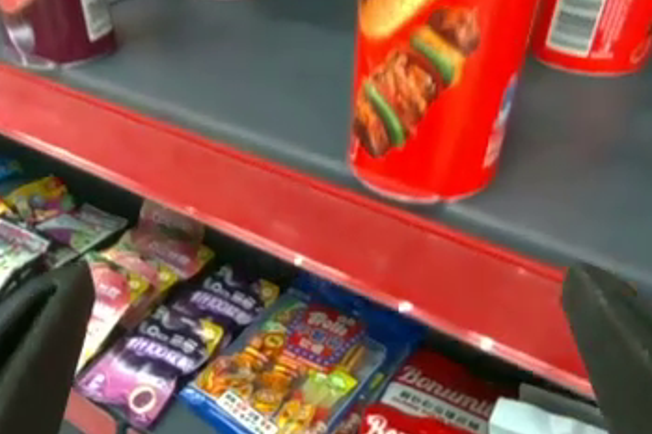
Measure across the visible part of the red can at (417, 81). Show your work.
Real size ≈ 5.8 cm
Endpoints: (352, 77), (512, 88)
Size in pixels = √((512 − 352)² + (88 − 77)²) = 160 px
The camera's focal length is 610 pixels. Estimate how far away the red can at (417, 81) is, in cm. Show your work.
Distance = focal length × real size / size in pixels = 610 × 5.8 / 160 = 22.1 cm
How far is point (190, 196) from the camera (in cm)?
30.5
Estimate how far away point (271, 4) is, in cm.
43.2
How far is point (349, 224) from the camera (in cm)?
26.3
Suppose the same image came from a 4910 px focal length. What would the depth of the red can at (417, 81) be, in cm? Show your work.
Distance = focal length × real size / size in pixels = 4910 × 5.8 / 160 = 178.0 cm
